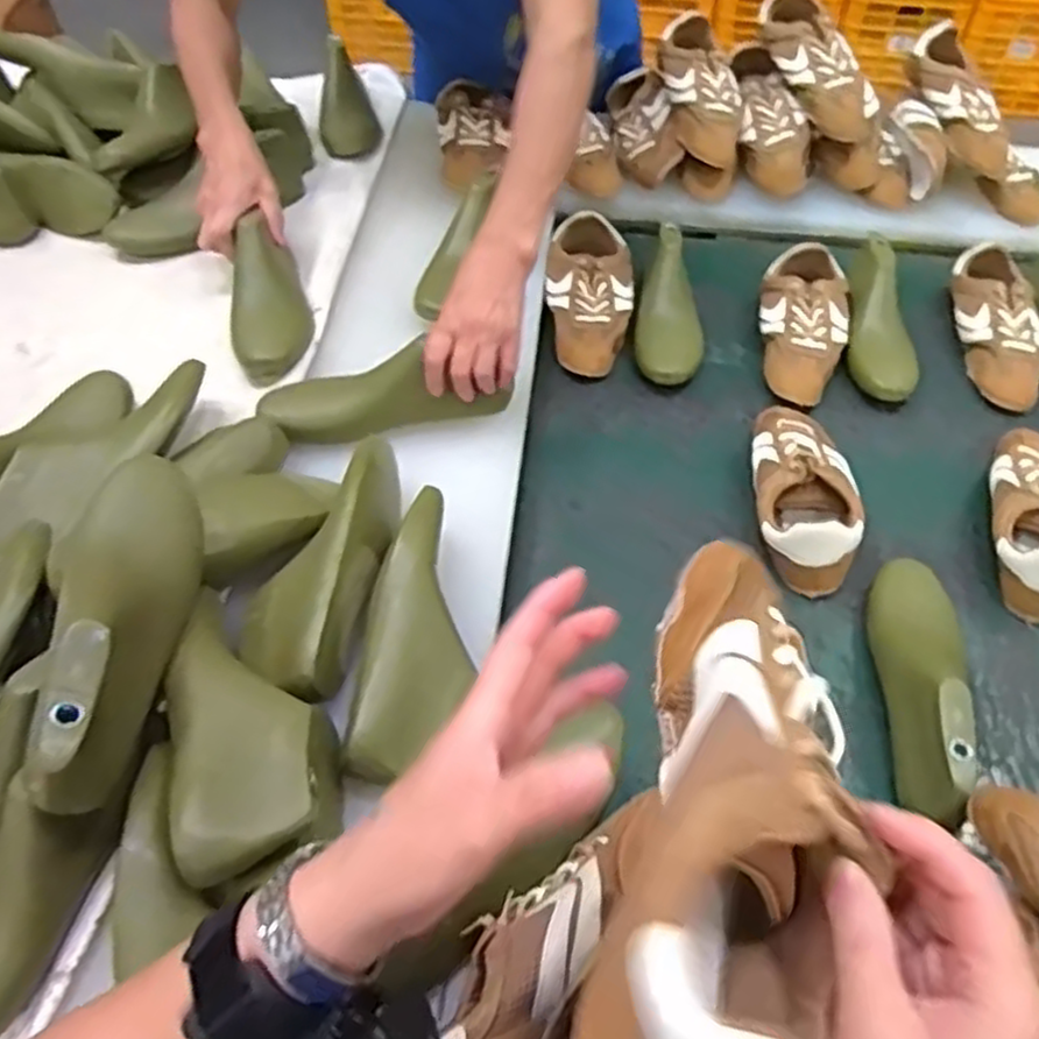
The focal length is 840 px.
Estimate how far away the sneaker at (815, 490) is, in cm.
84.4
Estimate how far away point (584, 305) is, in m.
0.980
